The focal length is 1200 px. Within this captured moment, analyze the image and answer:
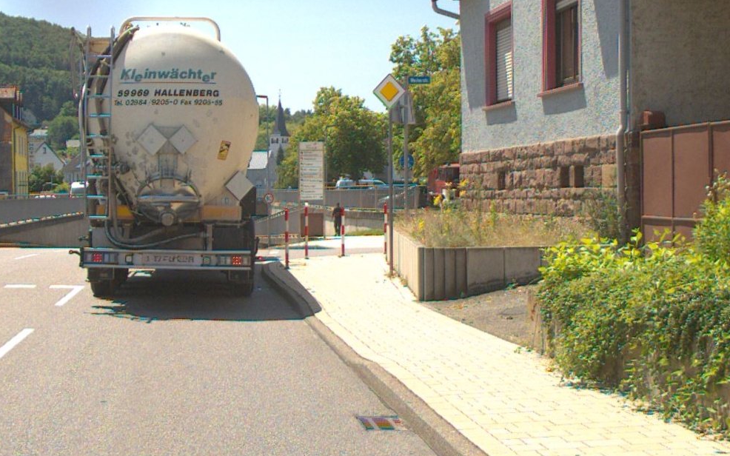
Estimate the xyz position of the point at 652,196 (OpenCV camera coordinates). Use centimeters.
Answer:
(367, -39, 1560)

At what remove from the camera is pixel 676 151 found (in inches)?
580

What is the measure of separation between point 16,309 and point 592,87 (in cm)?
867

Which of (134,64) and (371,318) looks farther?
(134,64)

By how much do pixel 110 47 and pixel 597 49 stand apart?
271 inches

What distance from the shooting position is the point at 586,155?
1770cm

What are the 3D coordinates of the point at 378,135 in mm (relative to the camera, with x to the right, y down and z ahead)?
(908, -5912, 79913)

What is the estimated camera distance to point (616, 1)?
16.6 m

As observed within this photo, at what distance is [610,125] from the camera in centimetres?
1688

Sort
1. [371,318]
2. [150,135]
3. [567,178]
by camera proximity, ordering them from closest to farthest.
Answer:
1. [371,318]
2. [150,135]
3. [567,178]

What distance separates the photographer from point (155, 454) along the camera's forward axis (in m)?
7.21

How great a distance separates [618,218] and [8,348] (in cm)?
832

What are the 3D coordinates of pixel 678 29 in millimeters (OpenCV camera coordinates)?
(4132, -2508, 16096)

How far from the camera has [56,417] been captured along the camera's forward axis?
8.30 meters

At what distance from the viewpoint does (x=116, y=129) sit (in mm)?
15709

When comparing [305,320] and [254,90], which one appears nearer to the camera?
[305,320]

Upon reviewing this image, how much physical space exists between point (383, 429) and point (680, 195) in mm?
7685

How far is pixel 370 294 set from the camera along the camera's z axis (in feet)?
55.5

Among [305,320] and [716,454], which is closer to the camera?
[716,454]

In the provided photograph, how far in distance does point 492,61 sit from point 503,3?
1.35m

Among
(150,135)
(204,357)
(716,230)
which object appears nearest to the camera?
(716,230)

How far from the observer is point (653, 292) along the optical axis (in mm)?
8122

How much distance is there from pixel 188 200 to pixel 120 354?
4035mm
